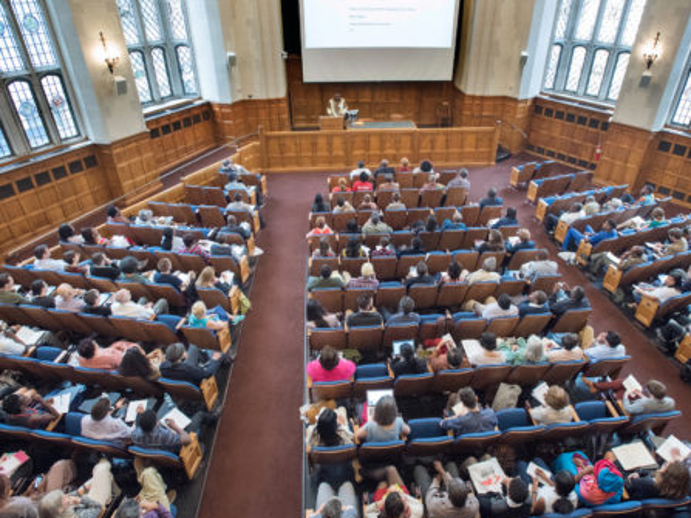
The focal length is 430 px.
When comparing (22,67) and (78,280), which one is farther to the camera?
(22,67)

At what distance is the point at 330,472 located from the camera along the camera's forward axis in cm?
469

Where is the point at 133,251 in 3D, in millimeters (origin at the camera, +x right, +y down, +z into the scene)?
(-3655, -145, 7670)

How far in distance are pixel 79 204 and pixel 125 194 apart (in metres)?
1.05

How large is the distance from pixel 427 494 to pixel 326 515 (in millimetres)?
1030

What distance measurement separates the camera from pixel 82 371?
5.40m

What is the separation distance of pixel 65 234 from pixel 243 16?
28.1 feet

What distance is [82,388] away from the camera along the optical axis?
18.4ft

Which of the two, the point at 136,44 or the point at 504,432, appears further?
the point at 136,44

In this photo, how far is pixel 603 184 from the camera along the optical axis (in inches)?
490

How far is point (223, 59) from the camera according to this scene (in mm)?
13153

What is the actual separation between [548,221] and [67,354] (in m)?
9.36

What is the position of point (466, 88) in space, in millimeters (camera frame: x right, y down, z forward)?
(4241, -5965, 14752)

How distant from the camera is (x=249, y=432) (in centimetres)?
559

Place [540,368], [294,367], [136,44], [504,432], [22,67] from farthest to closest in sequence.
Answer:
[136,44], [22,67], [294,367], [540,368], [504,432]

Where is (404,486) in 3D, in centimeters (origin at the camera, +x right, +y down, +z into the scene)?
(60, 229, 442)

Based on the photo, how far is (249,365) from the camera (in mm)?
6502

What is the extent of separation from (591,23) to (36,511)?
16890 millimetres

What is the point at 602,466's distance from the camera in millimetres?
4161

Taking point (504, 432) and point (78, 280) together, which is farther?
point (78, 280)

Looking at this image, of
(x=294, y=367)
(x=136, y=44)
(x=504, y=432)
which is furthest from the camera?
(x=136, y=44)

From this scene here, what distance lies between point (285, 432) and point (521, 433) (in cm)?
284

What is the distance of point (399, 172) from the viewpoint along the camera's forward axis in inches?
432
